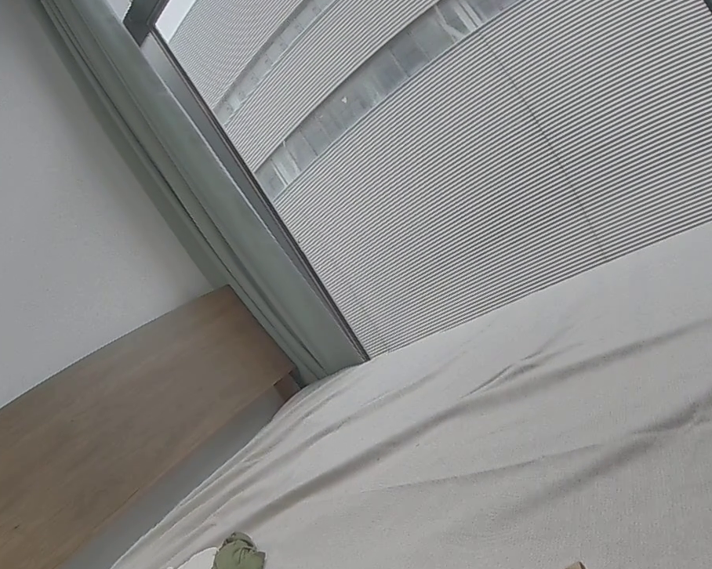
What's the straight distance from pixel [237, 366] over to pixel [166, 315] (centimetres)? 27.8cm
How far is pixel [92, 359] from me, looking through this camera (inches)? 39.5in
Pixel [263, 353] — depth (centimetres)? 137.7cm
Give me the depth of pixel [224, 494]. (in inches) 29.6in
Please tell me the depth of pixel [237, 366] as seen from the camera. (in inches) 50.6in
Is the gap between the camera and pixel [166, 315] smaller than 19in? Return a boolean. False
